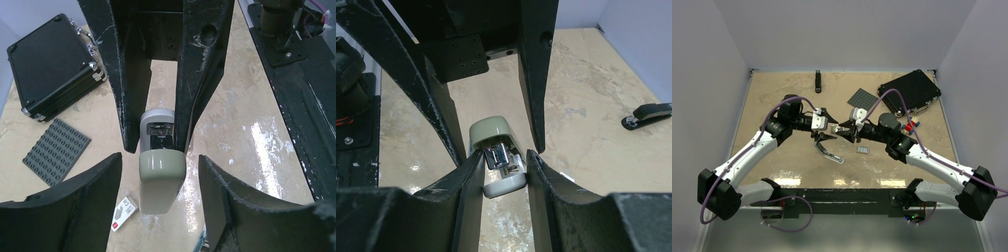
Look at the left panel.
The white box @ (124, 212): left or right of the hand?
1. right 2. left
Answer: 2.
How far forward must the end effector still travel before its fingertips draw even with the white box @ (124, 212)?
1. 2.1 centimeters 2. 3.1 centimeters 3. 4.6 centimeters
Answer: 3.
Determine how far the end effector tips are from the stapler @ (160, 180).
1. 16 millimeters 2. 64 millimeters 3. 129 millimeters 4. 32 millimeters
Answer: 4.
